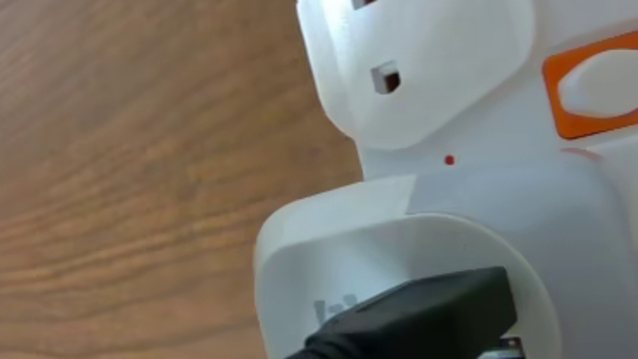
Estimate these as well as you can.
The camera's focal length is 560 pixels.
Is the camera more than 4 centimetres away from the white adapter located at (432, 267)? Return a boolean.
true
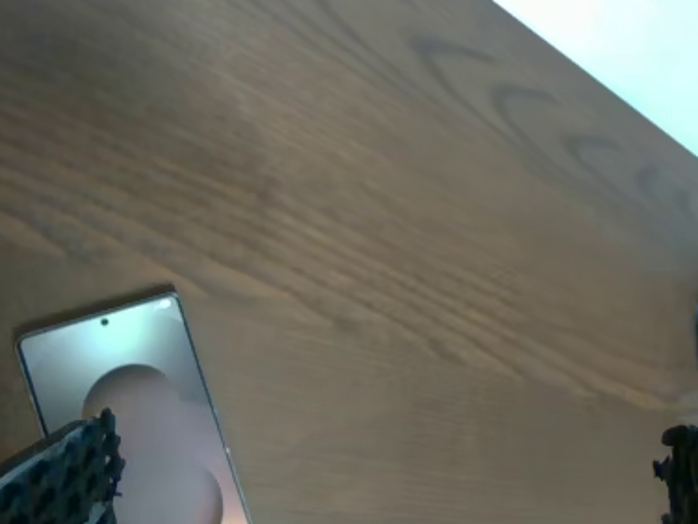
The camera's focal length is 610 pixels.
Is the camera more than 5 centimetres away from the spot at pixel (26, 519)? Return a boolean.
true
